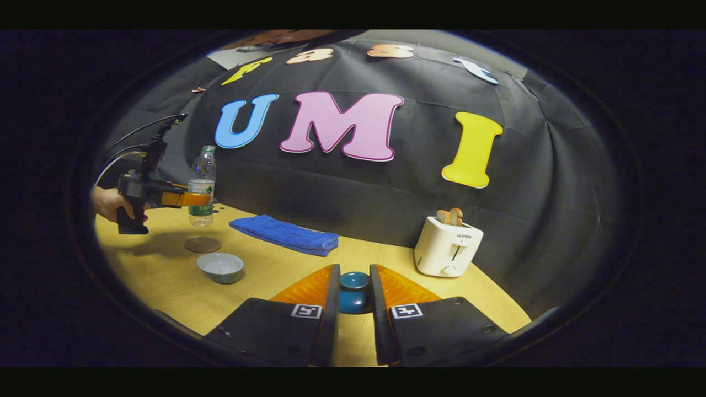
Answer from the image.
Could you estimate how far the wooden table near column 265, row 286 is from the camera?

From where the picture was taken, the wooden table near column 265, row 286 is about 24.1 centimetres away.

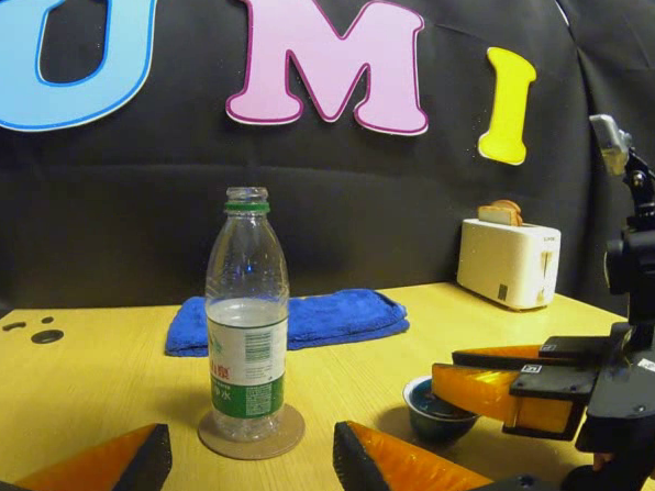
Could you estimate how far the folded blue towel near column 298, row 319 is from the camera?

From where the picture was taken, the folded blue towel near column 298, row 319 is about 46.3 centimetres away.

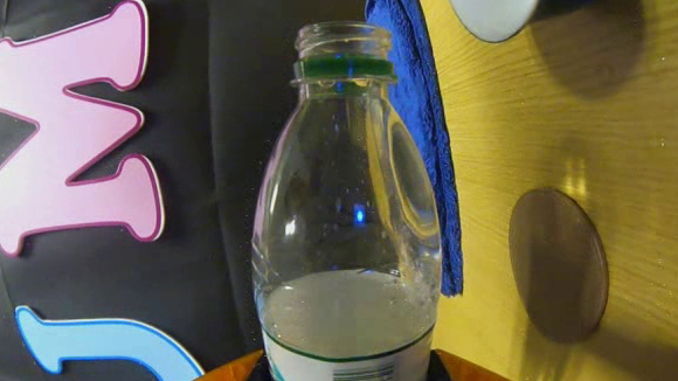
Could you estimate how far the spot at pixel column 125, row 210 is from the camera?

From where the picture was taken, the spot at pixel column 125, row 210 is about 38.7 centimetres away.

